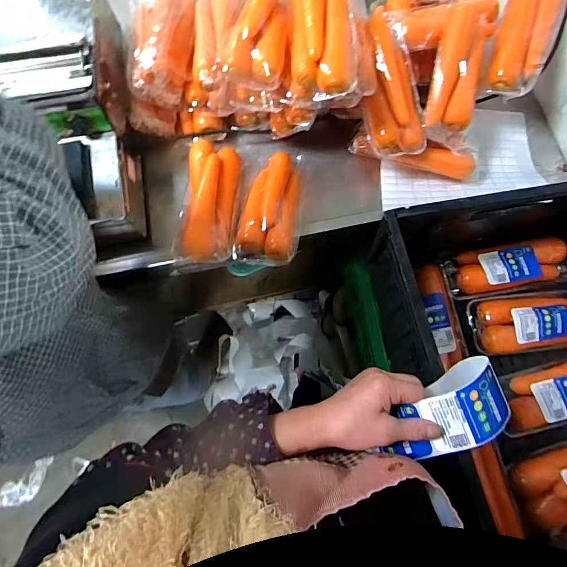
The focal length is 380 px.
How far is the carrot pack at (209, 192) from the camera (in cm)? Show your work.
Edge pixels: (210, 141), (195, 262)
Actual span ~ 20.2 cm
Apparent span = sqrt((210 - 195)**2 + (262 - 141)**2) = 122 px
Depth = focal length * actual span / apparent span = 380 * 20.2 / 122 = 62.9 cm
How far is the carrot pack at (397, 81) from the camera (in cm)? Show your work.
Edge pixels: (377, 8), (406, 155)
Actual span ~ 24.9 cm
Apparent span = sqrt((406 - 377)**2 + (155 - 8)**2) = 150 px
Depth = focal length * actual span / apparent span = 380 * 24.9 / 150 = 63.1 cm
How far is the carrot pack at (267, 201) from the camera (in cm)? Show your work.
Edge pixels: (283, 151), (261, 259)
Actual span ~ 18.1 cm
Apparent span = sqrt((283 - 261)**2 + (259 - 151)**2) = 110 px
Depth = focal length * actual span / apparent span = 380 * 18.1 / 110 = 62.5 cm
